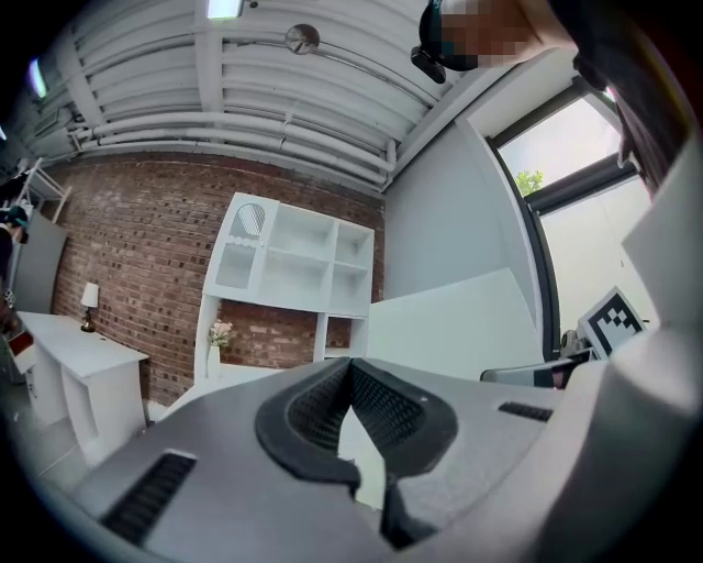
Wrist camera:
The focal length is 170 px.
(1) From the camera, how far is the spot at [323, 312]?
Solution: 39.9 inches.
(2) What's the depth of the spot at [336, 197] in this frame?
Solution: 62.2 inches.
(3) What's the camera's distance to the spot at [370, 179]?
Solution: 57.6 inches.
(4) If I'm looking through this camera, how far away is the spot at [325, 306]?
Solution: 38.8 inches.
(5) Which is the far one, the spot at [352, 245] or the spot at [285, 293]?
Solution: The spot at [352, 245].
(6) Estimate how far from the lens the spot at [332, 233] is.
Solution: 44.9 inches.
